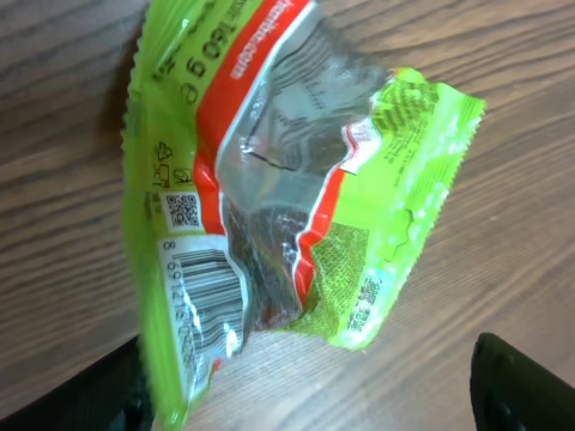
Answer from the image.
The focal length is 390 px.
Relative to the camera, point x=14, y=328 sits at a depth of 6.5 inches.
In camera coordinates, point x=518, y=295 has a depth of 10.1 inches.
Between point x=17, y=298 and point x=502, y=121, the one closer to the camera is point x=17, y=298.
